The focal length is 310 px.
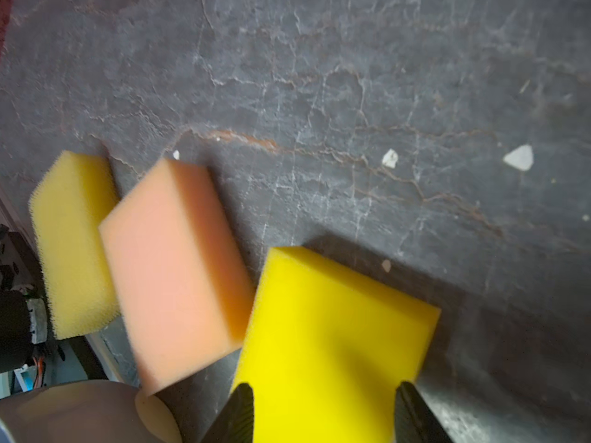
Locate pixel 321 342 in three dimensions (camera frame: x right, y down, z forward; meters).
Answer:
(0.010, 0.043, 0.119)

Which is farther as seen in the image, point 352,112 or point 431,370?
point 352,112

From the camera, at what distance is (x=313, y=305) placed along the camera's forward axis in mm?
121

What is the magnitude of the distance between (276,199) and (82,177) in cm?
15.6

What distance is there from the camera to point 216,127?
0.194 m

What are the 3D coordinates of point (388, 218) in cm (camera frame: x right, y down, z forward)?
(4.1, -0.1, 13.5)

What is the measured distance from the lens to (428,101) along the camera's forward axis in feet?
0.417

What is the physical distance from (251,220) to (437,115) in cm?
10.5

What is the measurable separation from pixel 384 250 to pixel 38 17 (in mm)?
409

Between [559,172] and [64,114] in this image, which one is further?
[64,114]

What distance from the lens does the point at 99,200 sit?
0.769ft

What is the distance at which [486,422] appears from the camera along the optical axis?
0.111 meters

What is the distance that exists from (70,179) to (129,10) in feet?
0.417

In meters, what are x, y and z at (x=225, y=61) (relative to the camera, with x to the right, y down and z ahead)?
(-0.041, -0.089, 0.192)

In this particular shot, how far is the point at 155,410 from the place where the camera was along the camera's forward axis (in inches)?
7.63

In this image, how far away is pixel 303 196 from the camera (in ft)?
0.520

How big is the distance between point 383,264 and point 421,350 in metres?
0.042

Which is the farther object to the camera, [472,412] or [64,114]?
[64,114]

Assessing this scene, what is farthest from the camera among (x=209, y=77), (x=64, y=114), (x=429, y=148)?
(x=64, y=114)

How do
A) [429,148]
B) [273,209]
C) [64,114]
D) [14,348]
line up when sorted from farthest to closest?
[64,114]
[14,348]
[273,209]
[429,148]

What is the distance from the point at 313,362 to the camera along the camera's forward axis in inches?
4.74

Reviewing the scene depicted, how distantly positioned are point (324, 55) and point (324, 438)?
158mm

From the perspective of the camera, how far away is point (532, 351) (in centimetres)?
10.4
